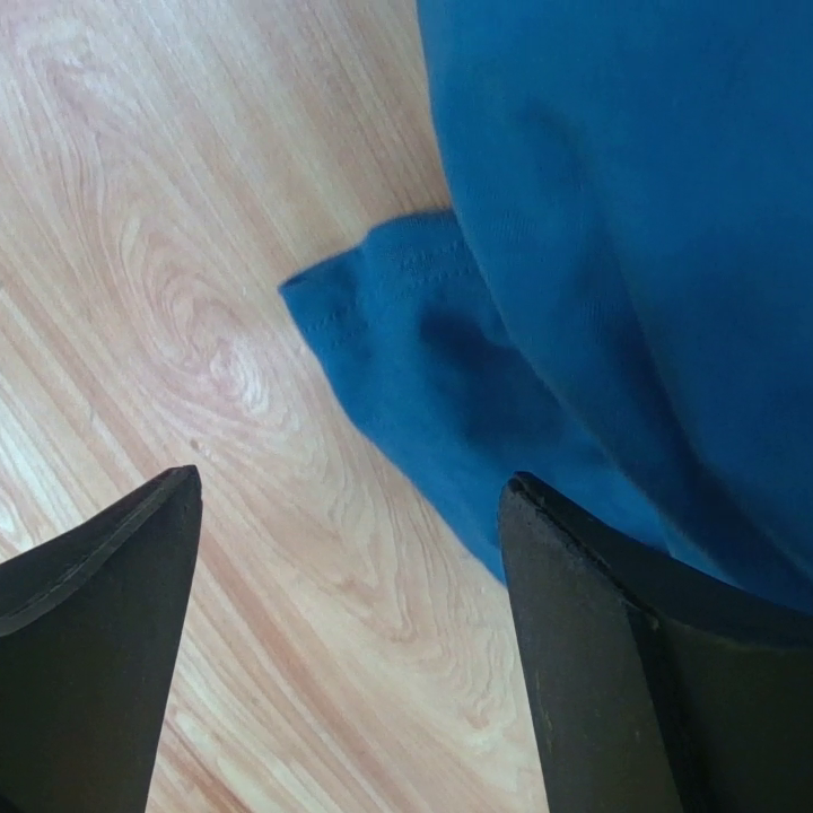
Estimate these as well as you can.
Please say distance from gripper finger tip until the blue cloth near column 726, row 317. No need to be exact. 8 cm
